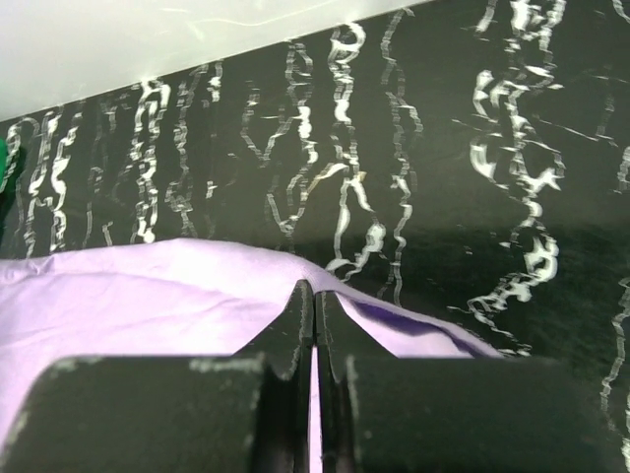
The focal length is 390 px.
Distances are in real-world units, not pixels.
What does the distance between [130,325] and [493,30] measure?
0.41 m

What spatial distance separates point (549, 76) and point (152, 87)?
0.36 meters

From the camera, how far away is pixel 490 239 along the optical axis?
0.25m

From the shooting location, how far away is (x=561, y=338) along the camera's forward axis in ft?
0.73

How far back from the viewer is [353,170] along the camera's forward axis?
29.4 centimetres

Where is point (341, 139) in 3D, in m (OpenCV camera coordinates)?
(0.017, -0.080, 0.303)

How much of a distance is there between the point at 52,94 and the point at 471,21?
1.468 feet

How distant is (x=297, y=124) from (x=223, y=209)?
96 mm

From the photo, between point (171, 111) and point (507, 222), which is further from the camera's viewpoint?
point (171, 111)

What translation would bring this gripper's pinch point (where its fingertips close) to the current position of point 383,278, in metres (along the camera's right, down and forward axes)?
(0.047, 0.007, 0.122)

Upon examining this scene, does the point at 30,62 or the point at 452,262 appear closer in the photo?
the point at 452,262

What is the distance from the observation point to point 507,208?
24.7 centimetres

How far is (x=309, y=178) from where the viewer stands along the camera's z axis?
0.31 m

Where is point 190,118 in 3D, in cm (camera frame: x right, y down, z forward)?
(-12.4, -11.8, 37.2)

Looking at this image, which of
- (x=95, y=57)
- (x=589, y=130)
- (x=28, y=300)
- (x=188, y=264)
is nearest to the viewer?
(x=589, y=130)

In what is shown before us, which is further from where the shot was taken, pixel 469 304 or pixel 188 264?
pixel 188 264

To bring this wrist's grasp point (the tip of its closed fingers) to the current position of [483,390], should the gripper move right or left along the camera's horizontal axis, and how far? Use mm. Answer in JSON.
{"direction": "right", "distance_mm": 16}

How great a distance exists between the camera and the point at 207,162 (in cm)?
35.4

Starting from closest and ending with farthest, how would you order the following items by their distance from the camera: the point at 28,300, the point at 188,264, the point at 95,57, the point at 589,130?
the point at 589,130, the point at 188,264, the point at 95,57, the point at 28,300

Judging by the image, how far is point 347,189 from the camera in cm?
29.3

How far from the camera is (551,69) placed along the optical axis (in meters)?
0.25

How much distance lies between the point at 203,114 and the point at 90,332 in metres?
0.26

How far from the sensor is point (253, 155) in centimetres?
33.4

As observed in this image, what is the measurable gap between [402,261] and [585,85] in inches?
6.34

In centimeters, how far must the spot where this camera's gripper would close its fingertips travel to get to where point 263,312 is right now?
17.8

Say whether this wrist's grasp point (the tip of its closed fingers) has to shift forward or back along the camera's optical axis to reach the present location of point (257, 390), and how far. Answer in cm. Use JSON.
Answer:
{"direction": "back", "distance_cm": 11.5}

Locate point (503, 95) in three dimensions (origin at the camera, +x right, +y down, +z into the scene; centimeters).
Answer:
(12.6, -9.9, 26.1)
